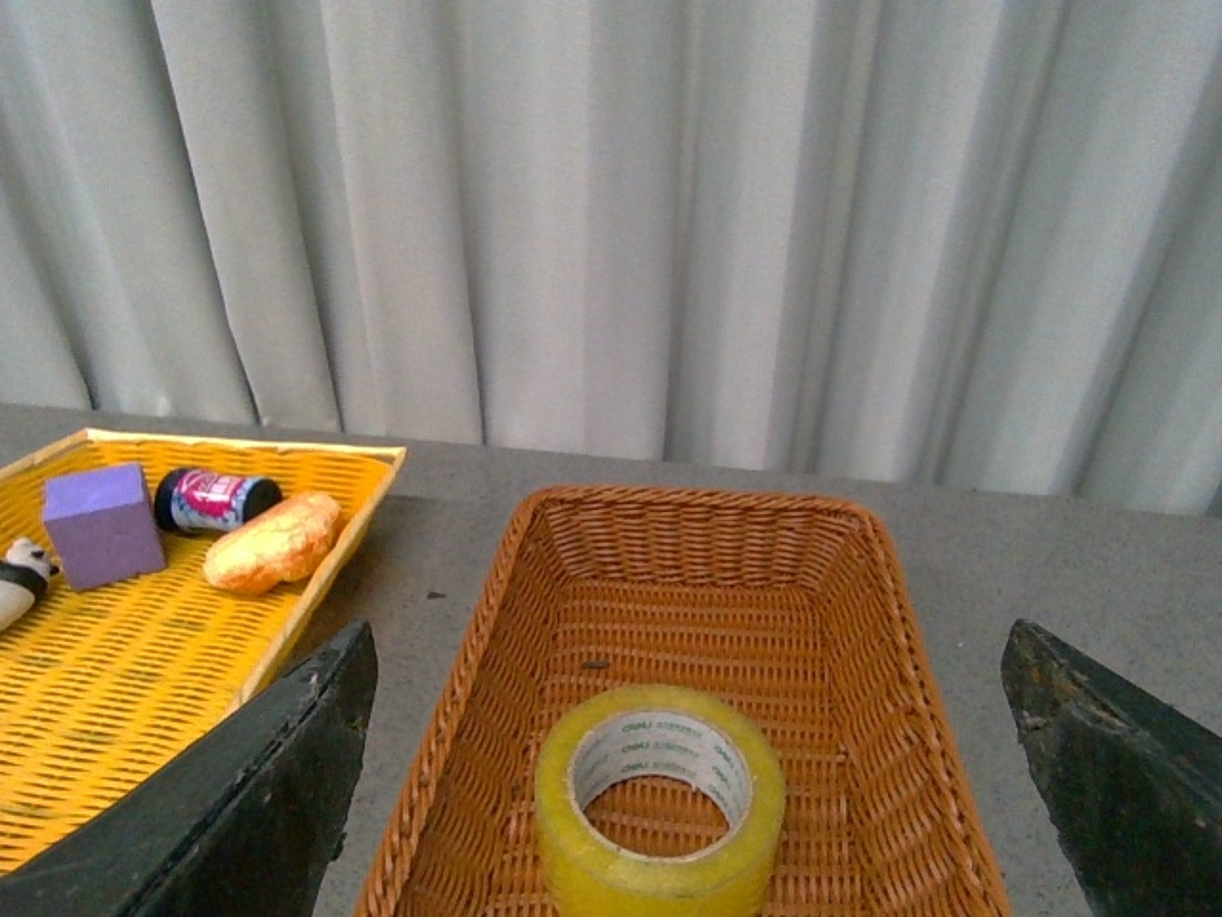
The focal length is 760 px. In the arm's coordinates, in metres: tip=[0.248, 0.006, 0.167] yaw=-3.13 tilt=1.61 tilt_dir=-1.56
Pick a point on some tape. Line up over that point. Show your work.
Tape: pixel (638, 730)
Spot straight below the gripper: below the picture
Error right in the picture ≈ 0.000 m
Error up in the picture ≈ 0.192 m
Picture right, in the arm's axes = (cos(yaw), sin(yaw)) = (cos(-3.13), sin(-3.13)) = (-1.000, -0.012)
Picture up, in the arm's axes = (-sin(yaw), cos(yaw)) = (0.012, -1.000)
Move = error right × picture right + error up × picture up = 0.000 × (-1.000, -0.012) + 0.192 × (0.012, -1.000) = (0.002, -0.192) m
New position = tip + move = (0.248, 0.006) + (0.002, -0.192) = (0.250, -0.186) m
Length of the move = √(0.002² + (-0.192)²) = 0.192 m
Lined up to begin with (within 0.02 m)? 0.192 ≥ 0.02, so no
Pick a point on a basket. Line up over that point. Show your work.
Basket: pixel (760, 600)
Spot straight below the gripper: below the picture
Error right in the picture ≈ 0.085 m
Error up in the picture ≈ 0.330 m
Picture right, in the arm's axes = (cos(yaw), sin(yaw)) = (cos(-3.13), sin(-3.13)) = (-1.000, -0.012)
Picture up, in the arm's axes = (-sin(yaw), cos(yaw)) = (0.012, -1.000)
Move = error right × picture right + error up × picture up = 0.085 × (-1.000, -0.012) + 0.330 × (0.012, -1.000) = (-0.081, -0.331) m
New position = tip + move = (0.248, 0.006) + (-0.081, -0.331) = (0.167, -0.325) m
Length of the move = √((-0.081)² + (-0.331)²) = 0.341 m
Lined up to begin with (within 0.02 m)? 0.341 ≥ 0.02, so no
